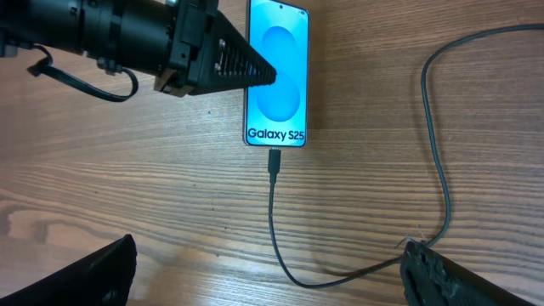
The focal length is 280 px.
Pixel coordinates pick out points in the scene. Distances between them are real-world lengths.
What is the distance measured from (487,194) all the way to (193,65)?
286 millimetres

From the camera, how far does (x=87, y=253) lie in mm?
462

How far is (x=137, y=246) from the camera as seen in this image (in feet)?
1.38

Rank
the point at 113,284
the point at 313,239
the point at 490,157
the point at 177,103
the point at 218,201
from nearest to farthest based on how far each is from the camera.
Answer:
1. the point at 113,284
2. the point at 490,157
3. the point at 313,239
4. the point at 218,201
5. the point at 177,103

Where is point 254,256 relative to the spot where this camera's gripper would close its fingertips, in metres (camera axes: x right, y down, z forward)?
(-0.018, 0.095, 0.249)

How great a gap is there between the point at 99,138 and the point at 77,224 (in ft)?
0.51

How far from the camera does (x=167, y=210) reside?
1.307ft

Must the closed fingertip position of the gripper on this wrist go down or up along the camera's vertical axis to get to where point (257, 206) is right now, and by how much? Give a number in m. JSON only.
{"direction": "down", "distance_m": 0.032}

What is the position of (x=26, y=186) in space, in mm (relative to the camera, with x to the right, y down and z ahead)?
(-473, 67, 533)

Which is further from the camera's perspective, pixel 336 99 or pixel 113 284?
pixel 336 99

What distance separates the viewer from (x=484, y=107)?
25.7 cm

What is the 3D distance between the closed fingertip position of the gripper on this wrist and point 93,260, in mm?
52

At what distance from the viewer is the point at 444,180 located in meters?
0.27

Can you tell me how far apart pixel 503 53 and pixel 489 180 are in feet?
0.39

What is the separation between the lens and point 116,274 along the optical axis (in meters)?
0.08

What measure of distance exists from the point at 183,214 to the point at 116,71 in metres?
0.23

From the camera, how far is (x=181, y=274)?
387mm

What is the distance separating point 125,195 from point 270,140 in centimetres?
28.7

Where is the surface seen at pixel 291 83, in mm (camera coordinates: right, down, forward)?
(22, -70, 280)

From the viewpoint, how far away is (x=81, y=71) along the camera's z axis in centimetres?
47.9

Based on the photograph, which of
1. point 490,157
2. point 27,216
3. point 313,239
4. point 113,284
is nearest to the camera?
point 113,284

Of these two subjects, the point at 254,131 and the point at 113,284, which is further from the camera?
the point at 254,131

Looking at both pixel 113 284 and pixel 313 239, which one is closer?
pixel 113 284

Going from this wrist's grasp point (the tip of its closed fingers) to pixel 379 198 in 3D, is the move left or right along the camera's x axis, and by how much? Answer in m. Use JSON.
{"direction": "right", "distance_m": 0.117}

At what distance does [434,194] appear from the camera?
0.27 meters

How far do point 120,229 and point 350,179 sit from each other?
0.36 meters

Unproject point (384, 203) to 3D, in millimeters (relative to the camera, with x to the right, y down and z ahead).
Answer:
(121, 54, 289)
